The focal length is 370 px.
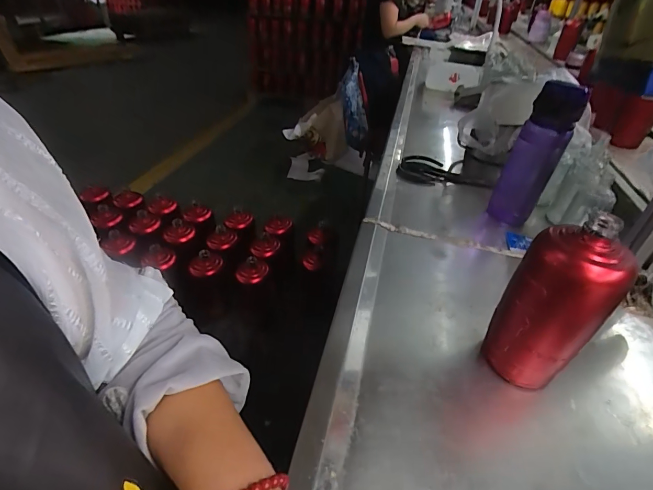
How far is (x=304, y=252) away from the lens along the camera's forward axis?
3.096ft

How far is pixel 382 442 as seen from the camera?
33.1 cm

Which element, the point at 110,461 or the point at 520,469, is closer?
the point at 110,461

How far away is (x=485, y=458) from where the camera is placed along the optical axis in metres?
0.329

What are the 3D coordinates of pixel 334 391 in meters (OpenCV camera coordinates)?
(0.008, 0.141, 0.356)

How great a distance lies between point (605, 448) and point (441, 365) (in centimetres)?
16.1

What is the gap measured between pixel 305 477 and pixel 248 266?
0.569m

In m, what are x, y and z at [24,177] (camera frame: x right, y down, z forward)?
(-0.172, -0.038, 0.211)

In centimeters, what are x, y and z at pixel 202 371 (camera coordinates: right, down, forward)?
(-9.8, 10.0, 29.3)

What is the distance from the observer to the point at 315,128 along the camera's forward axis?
1.432m

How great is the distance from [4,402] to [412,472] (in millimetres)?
289

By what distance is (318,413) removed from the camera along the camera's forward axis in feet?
1.100

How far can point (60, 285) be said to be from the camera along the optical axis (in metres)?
0.220

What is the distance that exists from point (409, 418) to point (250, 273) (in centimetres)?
53.2

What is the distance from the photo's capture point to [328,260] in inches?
35.84

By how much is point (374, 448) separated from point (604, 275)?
245 millimetres

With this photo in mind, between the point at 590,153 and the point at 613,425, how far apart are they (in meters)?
0.556

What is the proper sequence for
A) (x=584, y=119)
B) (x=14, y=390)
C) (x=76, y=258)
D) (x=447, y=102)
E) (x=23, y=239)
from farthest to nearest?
(x=447, y=102) > (x=584, y=119) > (x=76, y=258) > (x=23, y=239) > (x=14, y=390)

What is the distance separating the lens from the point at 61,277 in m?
0.222

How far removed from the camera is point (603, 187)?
578mm

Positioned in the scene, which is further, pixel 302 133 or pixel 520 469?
pixel 302 133

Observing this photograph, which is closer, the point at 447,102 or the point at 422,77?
the point at 447,102

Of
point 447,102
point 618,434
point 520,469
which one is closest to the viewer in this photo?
point 520,469
